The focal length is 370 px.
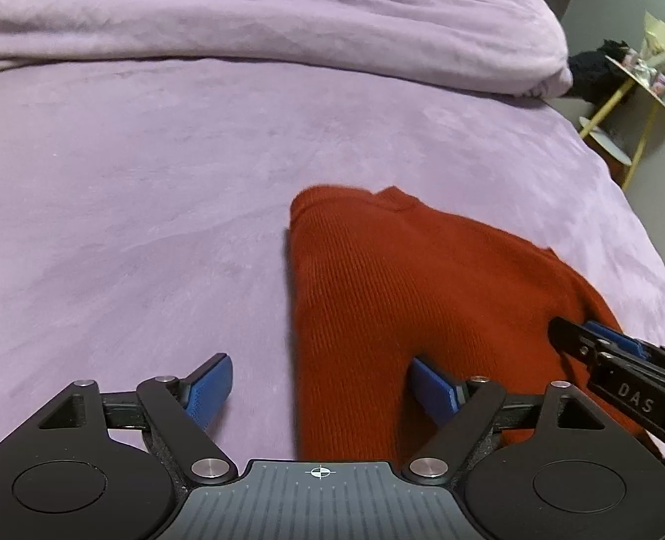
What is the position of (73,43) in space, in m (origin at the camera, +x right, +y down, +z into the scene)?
(-0.363, -0.323, 0.349)

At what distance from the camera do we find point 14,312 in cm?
16.4

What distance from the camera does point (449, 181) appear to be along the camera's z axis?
0.347 meters

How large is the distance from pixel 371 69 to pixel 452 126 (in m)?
0.143

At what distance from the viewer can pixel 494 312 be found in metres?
0.183

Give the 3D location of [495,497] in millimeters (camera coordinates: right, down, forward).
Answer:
(29, 39, 50)

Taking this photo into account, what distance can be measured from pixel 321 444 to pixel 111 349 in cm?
12.6

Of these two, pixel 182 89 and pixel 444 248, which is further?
pixel 182 89

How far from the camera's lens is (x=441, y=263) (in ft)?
0.630

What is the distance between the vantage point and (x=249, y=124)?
1.082ft

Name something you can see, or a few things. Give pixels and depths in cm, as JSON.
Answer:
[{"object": "bed", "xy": [119, 191], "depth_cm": 24.4}, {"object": "rust-red knit garment", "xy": [397, 300], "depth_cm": 16.0}]

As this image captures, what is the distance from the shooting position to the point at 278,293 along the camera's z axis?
8.77 inches

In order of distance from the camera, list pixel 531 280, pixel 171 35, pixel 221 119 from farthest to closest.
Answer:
pixel 171 35
pixel 221 119
pixel 531 280

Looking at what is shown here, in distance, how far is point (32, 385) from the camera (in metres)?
0.145

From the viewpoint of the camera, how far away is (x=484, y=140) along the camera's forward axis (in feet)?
1.399

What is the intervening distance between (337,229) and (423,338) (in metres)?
0.071

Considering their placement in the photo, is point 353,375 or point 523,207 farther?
point 523,207

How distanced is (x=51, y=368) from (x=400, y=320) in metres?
0.186
